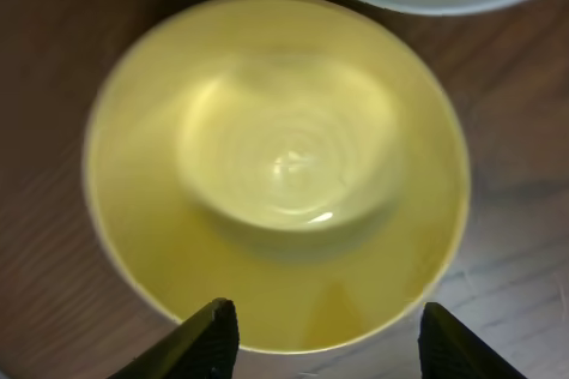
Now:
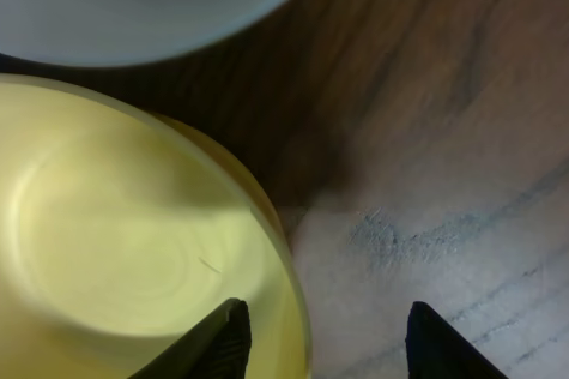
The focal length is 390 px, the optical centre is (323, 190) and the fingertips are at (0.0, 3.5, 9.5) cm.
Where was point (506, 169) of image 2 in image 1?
out of view
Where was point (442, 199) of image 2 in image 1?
[524, 162]
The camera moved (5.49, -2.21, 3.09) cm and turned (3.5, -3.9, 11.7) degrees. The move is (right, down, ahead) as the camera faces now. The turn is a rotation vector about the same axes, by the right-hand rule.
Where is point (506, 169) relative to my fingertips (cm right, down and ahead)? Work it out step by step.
In image 1: out of view, so can't triangulate
Depth ~ 12.0 cm
Right of the camera = (x - centre x) * depth / focal length = (506 - 323) * 12.0 / 390 = 5.6 cm
Down from the camera = (y - centre y) * depth / focal length = (169 - 190) * 12.0 / 390 = -0.6 cm
Offset = (right, down, depth) - fingertips = (5.6, -0.6, 12.0) - (0.0, 3.5, 9.5) = (5.6, -4.1, 2.5) cm
Would the fingertips close on that exact spot? no
